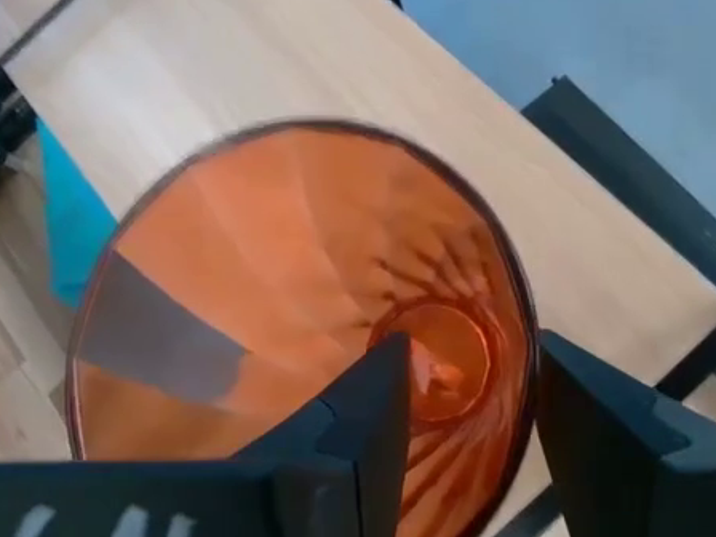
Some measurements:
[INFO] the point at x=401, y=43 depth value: 11 inches.
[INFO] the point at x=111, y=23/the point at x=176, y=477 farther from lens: The point at x=111, y=23.
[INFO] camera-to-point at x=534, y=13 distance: 49 inches.
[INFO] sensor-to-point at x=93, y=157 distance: 13 inches.
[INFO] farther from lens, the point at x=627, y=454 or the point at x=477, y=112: The point at x=477, y=112.
